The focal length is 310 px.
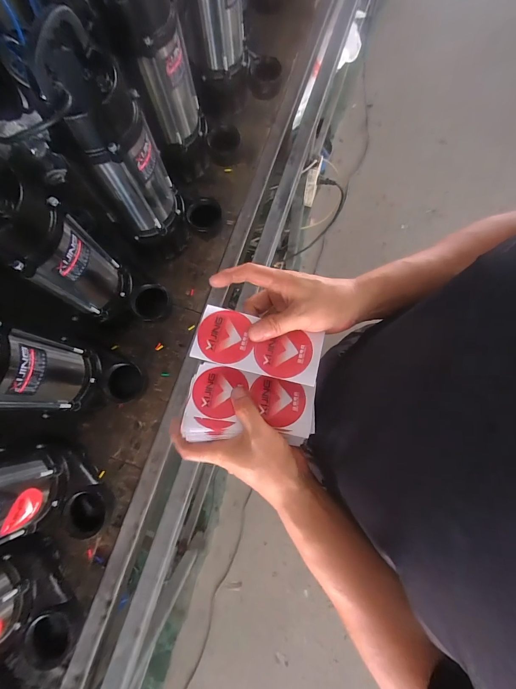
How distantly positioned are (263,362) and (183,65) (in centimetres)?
56.3

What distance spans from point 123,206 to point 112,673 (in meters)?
0.818

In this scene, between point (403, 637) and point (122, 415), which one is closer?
point (403, 637)

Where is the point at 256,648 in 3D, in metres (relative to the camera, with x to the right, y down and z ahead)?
(-0.004, 1.256, 1.269)

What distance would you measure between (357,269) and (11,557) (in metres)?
1.651

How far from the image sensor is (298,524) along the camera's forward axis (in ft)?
1.000

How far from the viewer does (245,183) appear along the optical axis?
30.28 inches

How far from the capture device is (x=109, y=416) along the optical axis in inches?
24.98

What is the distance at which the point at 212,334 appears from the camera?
36.5 centimetres

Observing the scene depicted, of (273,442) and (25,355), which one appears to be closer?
(273,442)

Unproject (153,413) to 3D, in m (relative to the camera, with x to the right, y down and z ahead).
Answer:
(-0.213, 0.141, 0.627)

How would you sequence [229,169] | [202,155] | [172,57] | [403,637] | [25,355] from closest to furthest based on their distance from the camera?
[403,637], [25,355], [172,57], [202,155], [229,169]

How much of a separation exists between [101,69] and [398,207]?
5.433 feet

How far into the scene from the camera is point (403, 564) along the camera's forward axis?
0.195m

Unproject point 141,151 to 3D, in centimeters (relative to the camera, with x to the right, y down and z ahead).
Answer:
(-17.6, -29.1, 46.3)

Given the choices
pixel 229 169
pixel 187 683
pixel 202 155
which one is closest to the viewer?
pixel 202 155

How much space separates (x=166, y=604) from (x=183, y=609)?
380mm

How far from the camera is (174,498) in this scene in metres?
0.590

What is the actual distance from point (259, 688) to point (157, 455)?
4.418ft

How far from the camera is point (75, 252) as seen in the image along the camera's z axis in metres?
0.441

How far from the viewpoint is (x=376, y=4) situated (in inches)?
71.61

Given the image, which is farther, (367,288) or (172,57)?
(172,57)

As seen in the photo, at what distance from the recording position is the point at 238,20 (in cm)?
64.6
